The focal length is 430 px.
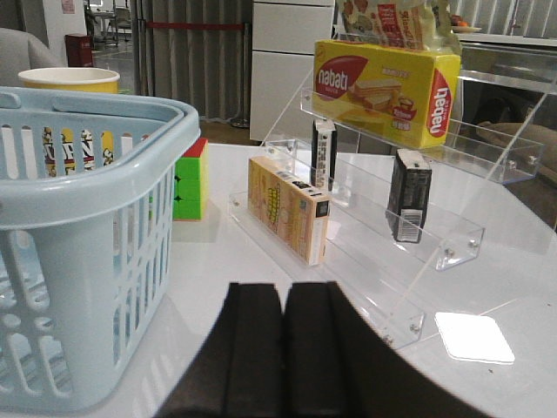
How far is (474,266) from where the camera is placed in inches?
20.50

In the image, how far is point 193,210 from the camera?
0.582 meters

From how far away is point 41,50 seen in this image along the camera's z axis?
5.248 ft

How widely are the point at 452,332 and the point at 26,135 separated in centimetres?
44.4

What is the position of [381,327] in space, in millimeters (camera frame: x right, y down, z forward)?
(100, 122, 406)

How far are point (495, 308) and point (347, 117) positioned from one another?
0.266 m

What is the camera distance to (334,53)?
0.521m

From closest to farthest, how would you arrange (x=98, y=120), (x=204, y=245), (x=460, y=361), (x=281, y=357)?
(x=281, y=357), (x=460, y=361), (x=98, y=120), (x=204, y=245)

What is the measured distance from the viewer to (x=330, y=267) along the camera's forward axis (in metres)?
0.496

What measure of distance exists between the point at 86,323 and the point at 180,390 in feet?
0.726

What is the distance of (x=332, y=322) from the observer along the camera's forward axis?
0.314 feet

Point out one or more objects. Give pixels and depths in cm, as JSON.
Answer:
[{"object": "yellow wafer box", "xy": [387, 86], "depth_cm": 45.8}, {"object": "tan box", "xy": [289, 210], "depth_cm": 50.1}, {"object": "basket", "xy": [83, 253], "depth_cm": 23.8}]

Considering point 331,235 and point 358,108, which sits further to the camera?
point 331,235

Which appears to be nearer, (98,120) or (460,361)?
(460,361)

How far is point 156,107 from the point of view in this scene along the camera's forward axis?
391 mm

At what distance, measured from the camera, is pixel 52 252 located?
0.229m

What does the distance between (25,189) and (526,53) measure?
0.419m

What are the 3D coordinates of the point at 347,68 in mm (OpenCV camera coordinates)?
(85, -153, 506)
